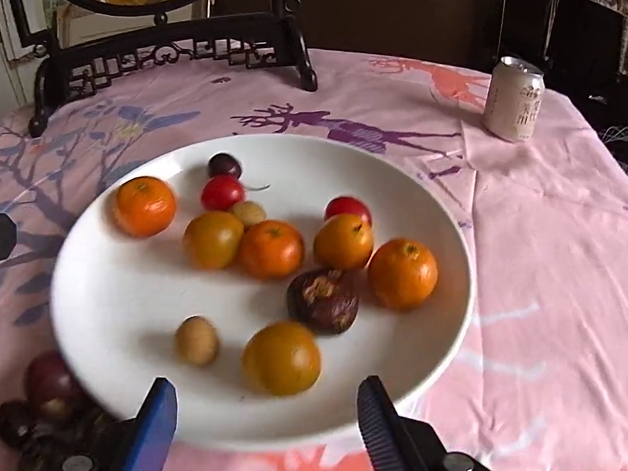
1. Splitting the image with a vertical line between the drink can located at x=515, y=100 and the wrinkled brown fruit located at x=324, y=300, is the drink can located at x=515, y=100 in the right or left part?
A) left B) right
B
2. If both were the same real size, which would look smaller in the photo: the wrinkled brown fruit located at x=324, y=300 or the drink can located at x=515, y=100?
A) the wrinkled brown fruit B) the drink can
B
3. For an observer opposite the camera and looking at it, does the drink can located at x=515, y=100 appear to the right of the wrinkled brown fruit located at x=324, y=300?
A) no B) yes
A
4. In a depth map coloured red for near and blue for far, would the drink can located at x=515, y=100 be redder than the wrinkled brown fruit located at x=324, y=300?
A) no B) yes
A
